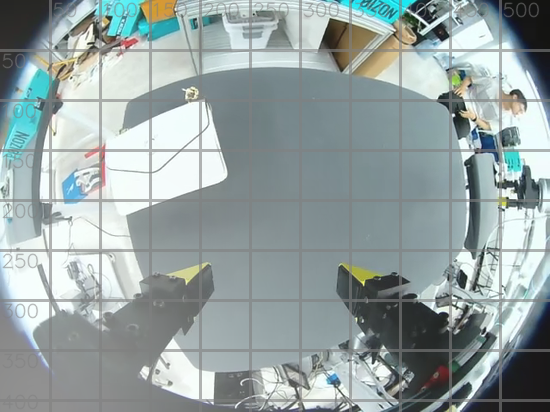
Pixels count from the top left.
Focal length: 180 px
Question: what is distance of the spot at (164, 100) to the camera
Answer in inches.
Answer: roughly 10.8 inches

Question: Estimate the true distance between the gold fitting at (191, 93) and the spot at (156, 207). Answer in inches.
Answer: roughly 8.1 inches

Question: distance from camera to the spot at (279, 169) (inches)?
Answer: roughly 12.6 inches

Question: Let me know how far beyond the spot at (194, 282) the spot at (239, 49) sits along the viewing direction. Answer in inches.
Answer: roughly 30.5 inches

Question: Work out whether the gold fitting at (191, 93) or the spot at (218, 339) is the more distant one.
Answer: the spot at (218, 339)

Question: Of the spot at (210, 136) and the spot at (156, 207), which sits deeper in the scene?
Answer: the spot at (156, 207)

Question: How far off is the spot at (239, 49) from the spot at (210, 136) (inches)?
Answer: roughly 44.5 inches

